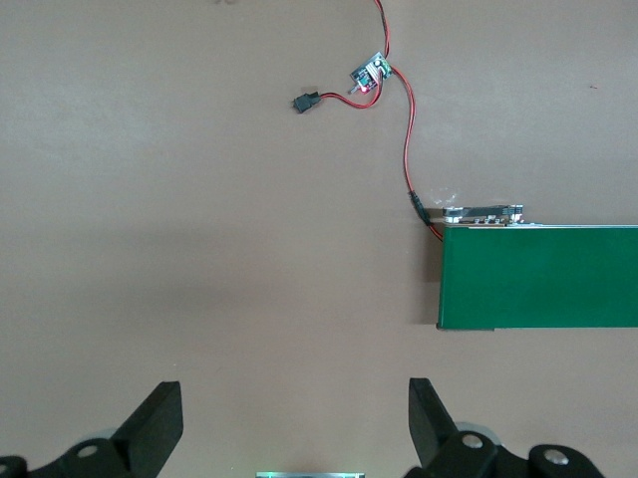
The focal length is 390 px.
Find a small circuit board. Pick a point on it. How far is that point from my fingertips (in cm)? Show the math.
Where the fingertips would meet: at (297, 389), depth ≈ 16.4 cm
Small circuit board: at (366, 77), depth ≈ 54.5 cm
Forward = object depth - fingertip depth = 54.5 - 16.4 = 38.1 cm
Right of the fingertips ≈ 7.3 cm
Down from the fingertips ≈ -29.8 cm
Straight-line distance = sqrt(forward^2 + right^2 + down^2) = sqrt(38.1^2 + 7.3^2 + (-29.8)^2) = 48.9 cm
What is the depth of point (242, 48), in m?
0.545
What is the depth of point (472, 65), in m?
0.550
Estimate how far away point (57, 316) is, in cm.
62.7
